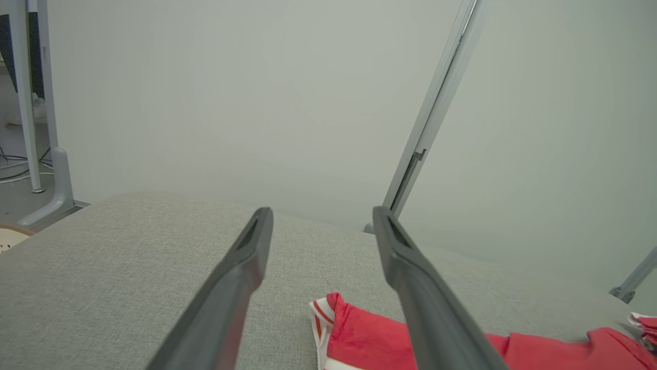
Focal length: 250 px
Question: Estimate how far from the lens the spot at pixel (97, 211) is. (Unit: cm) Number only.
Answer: 32.6

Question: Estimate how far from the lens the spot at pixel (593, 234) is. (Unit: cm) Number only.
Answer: 80.9

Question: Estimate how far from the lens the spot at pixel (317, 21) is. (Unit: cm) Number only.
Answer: 58.0

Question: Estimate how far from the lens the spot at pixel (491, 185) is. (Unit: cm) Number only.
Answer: 74.4

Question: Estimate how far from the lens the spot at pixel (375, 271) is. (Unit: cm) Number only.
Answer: 34.3

